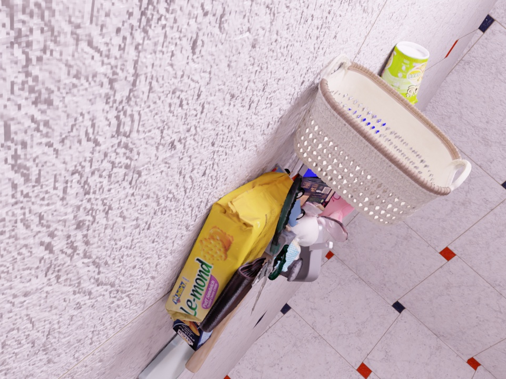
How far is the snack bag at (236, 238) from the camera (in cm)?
71.9
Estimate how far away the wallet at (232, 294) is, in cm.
69.5
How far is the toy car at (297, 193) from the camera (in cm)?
82.4
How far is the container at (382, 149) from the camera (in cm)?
71.9
